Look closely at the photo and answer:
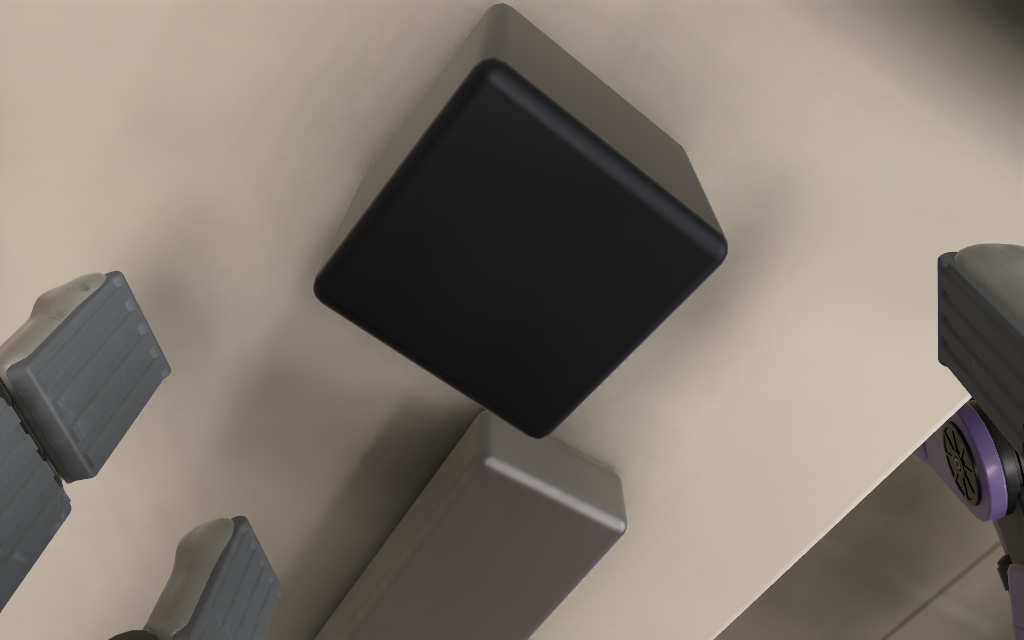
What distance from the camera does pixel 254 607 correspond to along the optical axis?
165 millimetres

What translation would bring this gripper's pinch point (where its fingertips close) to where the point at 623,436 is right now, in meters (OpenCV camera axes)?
(0.026, 0.024, 0.107)

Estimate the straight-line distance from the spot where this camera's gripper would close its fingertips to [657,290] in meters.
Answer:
0.030

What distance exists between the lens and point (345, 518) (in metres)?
0.279

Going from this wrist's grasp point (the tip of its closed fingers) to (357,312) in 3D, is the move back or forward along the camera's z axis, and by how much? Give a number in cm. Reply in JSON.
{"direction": "forward", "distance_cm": 1.9}

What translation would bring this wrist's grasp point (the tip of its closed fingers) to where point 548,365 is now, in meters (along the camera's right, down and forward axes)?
(0.000, -0.001, 0.024)

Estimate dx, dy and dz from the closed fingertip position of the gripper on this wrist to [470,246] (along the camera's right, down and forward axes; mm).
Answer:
(-15, -24, 11)

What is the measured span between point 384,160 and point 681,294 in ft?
0.239

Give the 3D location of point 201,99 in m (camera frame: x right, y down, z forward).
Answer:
(-0.075, -0.053, 0.213)

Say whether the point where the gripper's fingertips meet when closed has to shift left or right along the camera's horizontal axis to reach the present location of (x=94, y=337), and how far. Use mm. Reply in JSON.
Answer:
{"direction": "left", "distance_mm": 70}

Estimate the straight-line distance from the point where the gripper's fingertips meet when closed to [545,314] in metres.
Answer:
0.022

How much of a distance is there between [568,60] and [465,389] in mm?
76

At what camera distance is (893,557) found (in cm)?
135.4

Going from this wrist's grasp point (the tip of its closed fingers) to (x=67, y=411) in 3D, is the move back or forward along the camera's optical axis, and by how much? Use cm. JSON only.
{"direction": "back", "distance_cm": 3.0}

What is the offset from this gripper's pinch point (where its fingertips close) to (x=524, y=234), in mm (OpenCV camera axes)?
(-5, -26, 10)

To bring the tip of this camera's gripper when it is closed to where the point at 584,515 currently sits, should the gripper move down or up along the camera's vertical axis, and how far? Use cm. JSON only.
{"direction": "down", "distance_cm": 4.4}

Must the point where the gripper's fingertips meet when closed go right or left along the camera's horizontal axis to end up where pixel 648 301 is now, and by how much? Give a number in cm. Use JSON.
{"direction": "right", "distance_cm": 1.9}

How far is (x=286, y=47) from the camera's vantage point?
0.679 ft

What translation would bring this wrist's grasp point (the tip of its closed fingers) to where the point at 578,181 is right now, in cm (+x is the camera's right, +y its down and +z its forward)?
(0.5, -3.5, 0.5)
